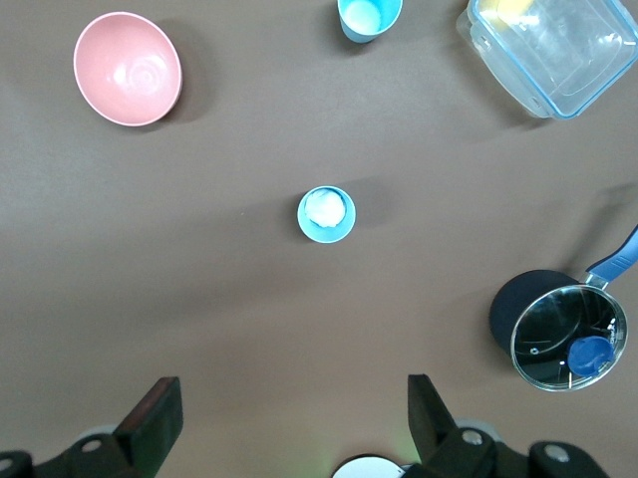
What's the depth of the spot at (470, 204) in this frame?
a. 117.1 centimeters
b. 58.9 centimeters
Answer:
b
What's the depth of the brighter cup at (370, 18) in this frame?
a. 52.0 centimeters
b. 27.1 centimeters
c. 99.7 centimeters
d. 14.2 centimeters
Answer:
a
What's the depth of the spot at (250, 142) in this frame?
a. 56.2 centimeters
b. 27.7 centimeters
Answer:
a
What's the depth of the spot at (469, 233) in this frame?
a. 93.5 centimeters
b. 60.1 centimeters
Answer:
b
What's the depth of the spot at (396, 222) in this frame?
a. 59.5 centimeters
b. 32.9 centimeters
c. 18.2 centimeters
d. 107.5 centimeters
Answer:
a
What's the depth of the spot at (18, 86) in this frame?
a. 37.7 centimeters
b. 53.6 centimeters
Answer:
b
